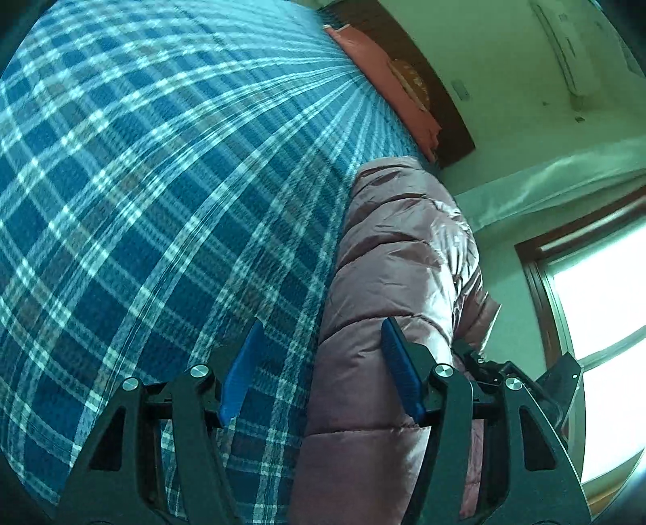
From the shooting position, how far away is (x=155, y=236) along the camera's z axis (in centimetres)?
11.1

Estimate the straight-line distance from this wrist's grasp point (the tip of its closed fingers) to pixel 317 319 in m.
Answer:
0.060

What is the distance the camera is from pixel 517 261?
90.5 centimetres

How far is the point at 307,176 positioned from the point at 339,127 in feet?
0.619

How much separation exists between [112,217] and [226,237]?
73mm

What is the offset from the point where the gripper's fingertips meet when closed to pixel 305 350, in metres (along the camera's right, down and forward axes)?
(-0.012, 0.026, 0.039)

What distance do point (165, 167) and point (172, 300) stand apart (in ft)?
0.267

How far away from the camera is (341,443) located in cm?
10.3

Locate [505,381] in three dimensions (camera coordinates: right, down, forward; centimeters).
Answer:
(6.6, 4.3, 6.5)

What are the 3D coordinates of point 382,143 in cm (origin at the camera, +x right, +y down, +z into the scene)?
(15.2, -30.2, 56.2)

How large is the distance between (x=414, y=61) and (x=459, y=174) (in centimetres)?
91.3

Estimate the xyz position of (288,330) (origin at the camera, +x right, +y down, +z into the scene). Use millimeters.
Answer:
(-23, 45, 164)

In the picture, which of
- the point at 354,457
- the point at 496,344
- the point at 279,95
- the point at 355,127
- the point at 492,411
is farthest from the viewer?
the point at 496,344

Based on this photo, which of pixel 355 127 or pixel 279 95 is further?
pixel 355 127

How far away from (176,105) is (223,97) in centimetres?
5.6

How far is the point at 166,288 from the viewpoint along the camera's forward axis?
0.358ft

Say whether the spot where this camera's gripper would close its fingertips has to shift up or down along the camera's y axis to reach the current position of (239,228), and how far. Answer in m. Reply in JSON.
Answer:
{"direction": "up", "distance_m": 0.058}

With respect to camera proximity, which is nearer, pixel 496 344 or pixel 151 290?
pixel 151 290

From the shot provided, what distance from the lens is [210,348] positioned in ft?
0.387

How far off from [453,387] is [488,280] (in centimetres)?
115.9

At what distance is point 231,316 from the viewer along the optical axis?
0.444 feet

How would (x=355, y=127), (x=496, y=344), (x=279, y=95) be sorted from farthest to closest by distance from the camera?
(x=496, y=344)
(x=355, y=127)
(x=279, y=95)

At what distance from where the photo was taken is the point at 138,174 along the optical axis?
108 mm

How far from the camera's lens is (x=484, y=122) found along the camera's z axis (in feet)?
4.805

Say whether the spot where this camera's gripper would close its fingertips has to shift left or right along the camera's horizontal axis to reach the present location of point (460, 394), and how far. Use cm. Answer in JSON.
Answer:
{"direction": "right", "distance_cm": 4.4}

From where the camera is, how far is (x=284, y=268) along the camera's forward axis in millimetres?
181

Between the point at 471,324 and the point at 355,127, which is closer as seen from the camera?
the point at 471,324
